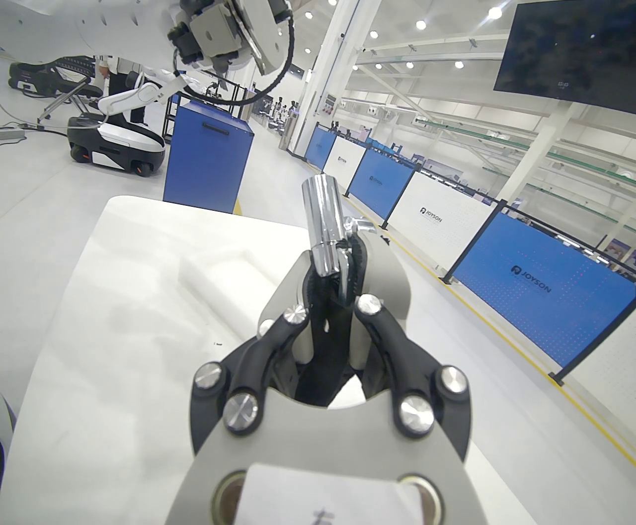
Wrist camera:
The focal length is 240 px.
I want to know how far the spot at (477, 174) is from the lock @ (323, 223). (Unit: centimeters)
545cm
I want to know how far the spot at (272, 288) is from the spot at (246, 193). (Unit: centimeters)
273cm
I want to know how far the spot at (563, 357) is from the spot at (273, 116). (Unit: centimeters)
712cm
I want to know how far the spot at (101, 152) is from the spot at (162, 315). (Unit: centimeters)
260cm
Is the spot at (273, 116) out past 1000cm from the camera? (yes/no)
No
